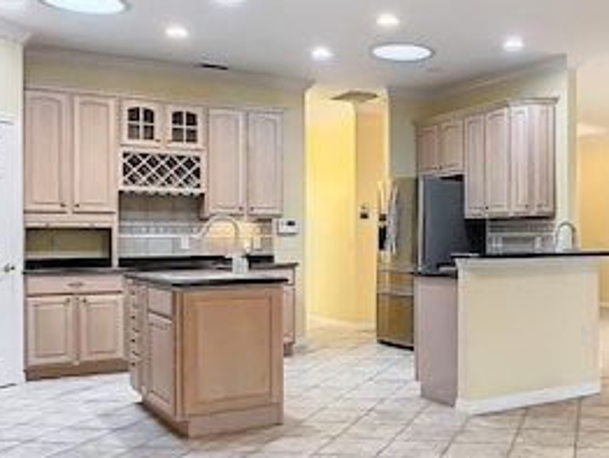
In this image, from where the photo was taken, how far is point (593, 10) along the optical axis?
4.91 m

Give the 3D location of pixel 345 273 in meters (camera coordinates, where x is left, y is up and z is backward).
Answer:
(-0.60, -0.60, -9.97)

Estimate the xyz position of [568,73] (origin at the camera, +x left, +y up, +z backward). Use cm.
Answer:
(-243, 144, -643)

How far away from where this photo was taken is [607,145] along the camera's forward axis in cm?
1084

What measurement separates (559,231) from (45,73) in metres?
4.58

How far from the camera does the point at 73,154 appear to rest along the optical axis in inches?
269

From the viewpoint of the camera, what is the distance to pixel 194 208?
7544 millimetres

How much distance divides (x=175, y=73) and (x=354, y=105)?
266cm

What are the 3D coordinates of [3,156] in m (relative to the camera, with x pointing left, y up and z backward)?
(2.16, 0.54, -6.15)

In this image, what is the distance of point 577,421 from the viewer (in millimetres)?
4166

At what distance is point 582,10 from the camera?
4928mm

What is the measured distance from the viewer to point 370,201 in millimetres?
9517

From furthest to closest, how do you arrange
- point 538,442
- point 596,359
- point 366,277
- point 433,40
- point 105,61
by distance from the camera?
1. point 366,277
2. point 105,61
3. point 433,40
4. point 596,359
5. point 538,442

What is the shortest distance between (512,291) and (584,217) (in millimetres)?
7301

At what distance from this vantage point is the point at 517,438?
3908 millimetres

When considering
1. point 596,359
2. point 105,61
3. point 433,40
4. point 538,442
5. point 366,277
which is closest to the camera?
point 538,442

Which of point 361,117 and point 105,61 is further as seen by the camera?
point 361,117

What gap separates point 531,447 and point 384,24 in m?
3.36

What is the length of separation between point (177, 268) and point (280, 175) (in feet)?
4.40

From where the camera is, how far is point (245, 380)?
436 cm

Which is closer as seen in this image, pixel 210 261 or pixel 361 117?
pixel 210 261

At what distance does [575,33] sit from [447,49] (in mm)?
1151

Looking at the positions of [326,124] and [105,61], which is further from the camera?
[326,124]
